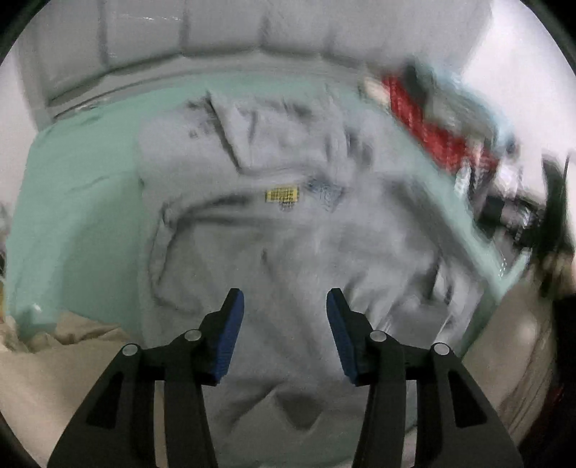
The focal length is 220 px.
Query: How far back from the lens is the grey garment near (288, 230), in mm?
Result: 265
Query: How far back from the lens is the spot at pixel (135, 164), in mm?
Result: 254
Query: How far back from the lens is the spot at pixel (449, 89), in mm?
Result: 373
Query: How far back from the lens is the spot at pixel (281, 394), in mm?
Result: 184
